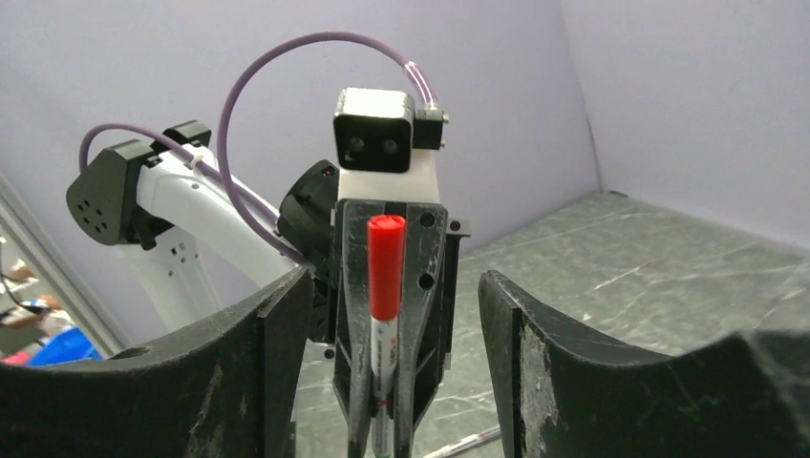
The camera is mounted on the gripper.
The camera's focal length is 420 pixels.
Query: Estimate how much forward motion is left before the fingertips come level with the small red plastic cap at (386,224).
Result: 0.5 cm
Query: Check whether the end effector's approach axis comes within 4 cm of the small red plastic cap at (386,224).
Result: Yes
